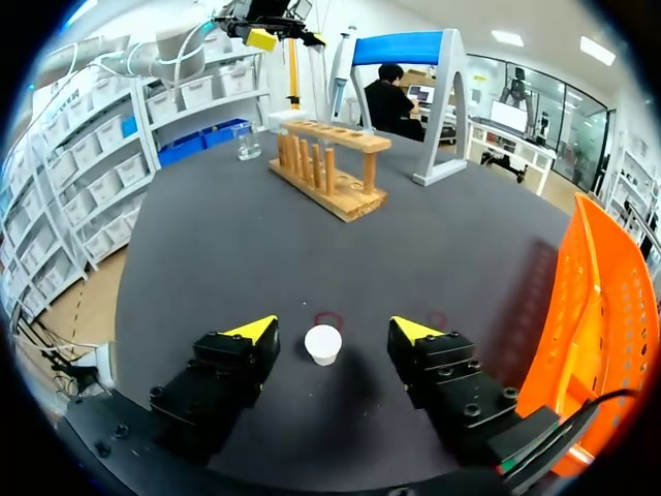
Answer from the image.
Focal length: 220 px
The small white stopper seen at (322,344): more than 20 cm from the lens or not?
no
Quick one: depth of the spot at (177,113) (centimetres)?
120.7
Depth of the spot at (457,252) from the viewer (centimetres)?
20.1
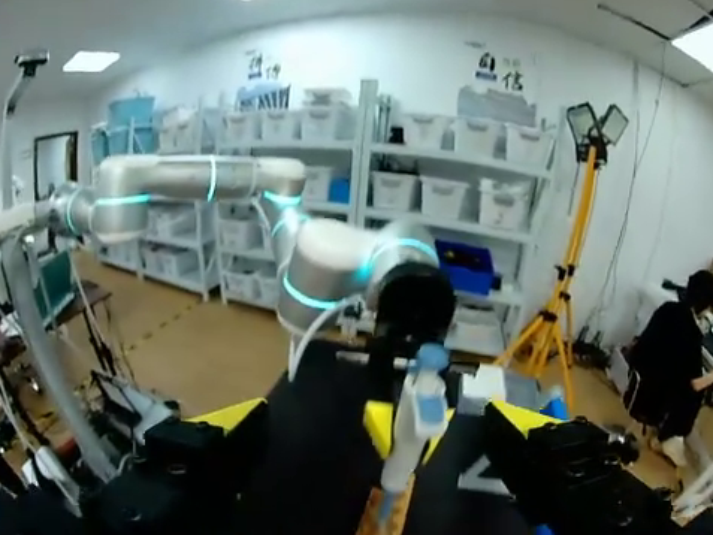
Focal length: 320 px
The spot at (241,232): more than 100 cm from the lens or not?
yes
Quick one: depth of the spot at (574,317) (centimetres)?
213.8
Depth of the spot at (189,284) from the viewer (centimetres)?
272.3
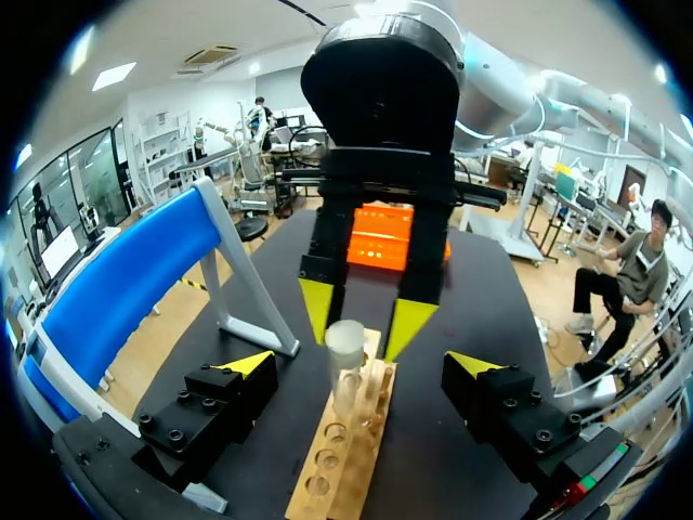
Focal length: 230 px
The rack seen at (341,467): more than 40 cm from the lens or not?
no
Quick one: depth of the spot at (318,354) (centimetres)?
34.2
Depth of the spot at (525,290) from the viewer (centimetres)?
156.1
